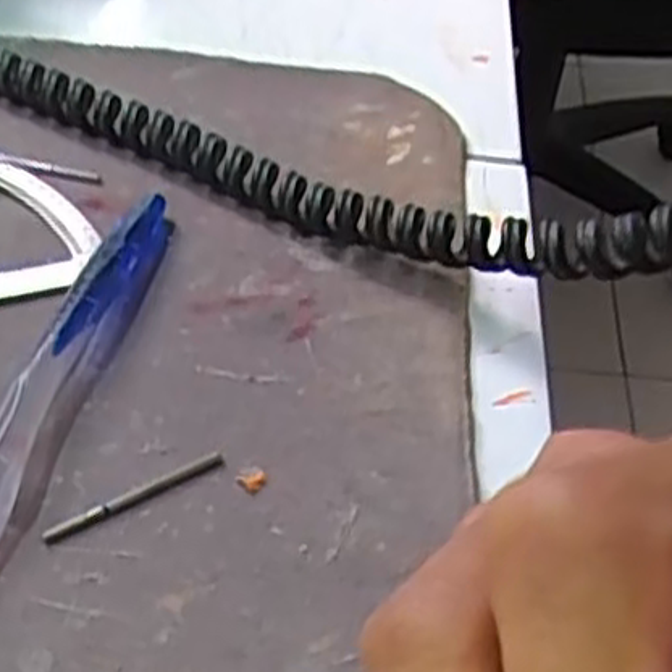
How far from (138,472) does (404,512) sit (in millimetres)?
61

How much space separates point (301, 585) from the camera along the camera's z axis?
22.3 cm

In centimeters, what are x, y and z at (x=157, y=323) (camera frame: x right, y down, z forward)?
(-4.6, -0.3, 27.8)

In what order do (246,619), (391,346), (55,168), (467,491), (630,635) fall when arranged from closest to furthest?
(630,635) → (246,619) → (467,491) → (391,346) → (55,168)

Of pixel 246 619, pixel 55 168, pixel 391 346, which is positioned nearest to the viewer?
pixel 246 619

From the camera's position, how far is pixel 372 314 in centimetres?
28.7

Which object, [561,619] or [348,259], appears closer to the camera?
[561,619]

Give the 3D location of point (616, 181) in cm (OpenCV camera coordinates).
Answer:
(40.3, -21.9, 162.4)

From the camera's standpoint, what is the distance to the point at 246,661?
20.8cm

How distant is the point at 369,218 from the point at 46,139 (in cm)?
10.9

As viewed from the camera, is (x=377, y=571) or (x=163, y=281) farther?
(x=163, y=281)

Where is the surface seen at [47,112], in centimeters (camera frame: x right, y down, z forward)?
(-8.9, -6.9, 34.0)

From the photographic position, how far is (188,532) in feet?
0.755

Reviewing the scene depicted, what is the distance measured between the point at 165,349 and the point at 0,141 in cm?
10.6

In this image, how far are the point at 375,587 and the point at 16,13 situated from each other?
26.8cm

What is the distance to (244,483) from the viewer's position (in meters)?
0.240

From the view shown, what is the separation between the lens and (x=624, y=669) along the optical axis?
0.346ft

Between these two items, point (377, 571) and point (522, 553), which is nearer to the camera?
point (522, 553)

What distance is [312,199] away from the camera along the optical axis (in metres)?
0.304

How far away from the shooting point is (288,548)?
229 mm

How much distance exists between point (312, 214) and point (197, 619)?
0.429 feet

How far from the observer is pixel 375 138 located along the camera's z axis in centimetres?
35.1
